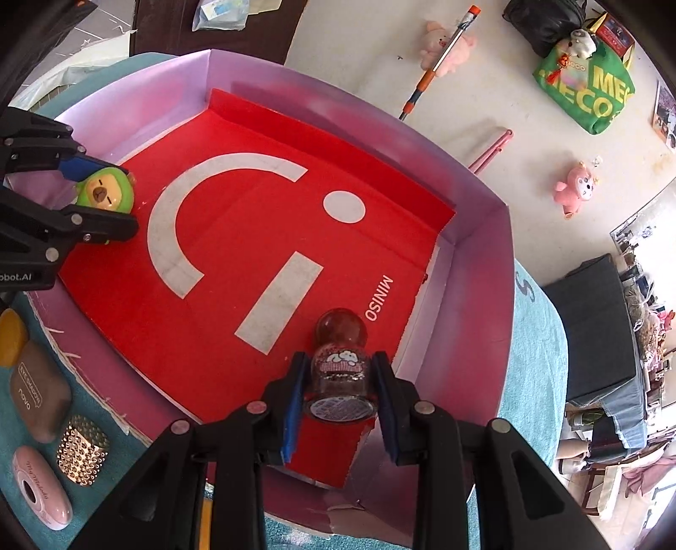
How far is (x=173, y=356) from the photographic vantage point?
10.9 cm

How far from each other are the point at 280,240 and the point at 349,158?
92mm

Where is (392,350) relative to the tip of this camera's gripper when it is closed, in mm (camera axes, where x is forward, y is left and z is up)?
(22, -31, 2)

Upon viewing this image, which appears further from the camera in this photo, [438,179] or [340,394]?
[438,179]

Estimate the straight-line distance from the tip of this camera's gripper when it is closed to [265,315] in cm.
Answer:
4.8

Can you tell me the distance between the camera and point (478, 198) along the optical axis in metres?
0.170

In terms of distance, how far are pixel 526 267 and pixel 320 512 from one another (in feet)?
4.756

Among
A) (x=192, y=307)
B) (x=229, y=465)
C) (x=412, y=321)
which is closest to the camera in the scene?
(x=229, y=465)

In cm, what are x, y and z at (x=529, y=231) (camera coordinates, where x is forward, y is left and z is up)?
(96.3, -90.6, 29.4)

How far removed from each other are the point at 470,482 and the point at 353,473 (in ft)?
0.230

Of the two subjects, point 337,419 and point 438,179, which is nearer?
point 337,419

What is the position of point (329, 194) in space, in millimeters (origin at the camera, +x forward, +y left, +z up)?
(186, 7, 75)

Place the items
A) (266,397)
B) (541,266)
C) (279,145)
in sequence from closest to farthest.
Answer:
1. (266,397)
2. (279,145)
3. (541,266)

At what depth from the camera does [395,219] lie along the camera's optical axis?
0.194 metres

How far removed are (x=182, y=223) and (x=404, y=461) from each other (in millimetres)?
169

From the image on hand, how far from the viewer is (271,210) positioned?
16.5cm

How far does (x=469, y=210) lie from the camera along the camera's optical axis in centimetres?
18.1

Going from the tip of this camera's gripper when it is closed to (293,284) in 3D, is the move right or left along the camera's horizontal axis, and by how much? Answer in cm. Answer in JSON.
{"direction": "left", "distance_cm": 2.8}

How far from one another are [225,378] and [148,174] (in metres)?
0.162

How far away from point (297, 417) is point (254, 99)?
24.4cm

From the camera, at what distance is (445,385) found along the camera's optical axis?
12.1cm

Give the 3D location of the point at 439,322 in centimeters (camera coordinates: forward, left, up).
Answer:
(16.8, -6.9, -2.0)

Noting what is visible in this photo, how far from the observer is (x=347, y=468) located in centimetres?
11.2

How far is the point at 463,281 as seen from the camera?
169 mm

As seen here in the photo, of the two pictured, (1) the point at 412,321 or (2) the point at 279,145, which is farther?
(2) the point at 279,145

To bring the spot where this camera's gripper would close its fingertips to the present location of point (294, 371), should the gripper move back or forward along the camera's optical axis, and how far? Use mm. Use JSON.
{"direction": "back", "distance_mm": 32}

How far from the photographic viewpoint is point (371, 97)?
2.957 ft
